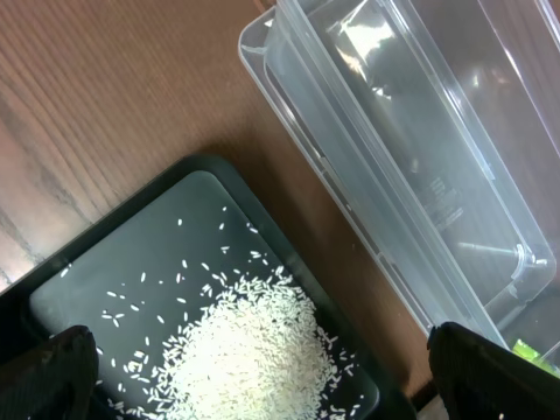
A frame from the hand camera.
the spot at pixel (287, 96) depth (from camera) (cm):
28.7
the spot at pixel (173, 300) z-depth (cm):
27.4
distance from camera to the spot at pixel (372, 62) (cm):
30.4
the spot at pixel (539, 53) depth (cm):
35.1
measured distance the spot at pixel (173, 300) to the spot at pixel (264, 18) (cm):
22.0
